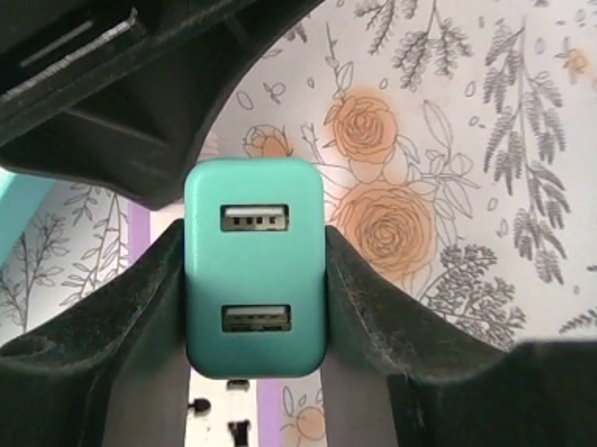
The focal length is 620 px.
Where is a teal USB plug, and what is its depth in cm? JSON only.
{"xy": [255, 297], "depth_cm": 11.0}
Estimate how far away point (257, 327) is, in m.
0.11
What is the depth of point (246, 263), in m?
0.11
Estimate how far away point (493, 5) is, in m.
0.26
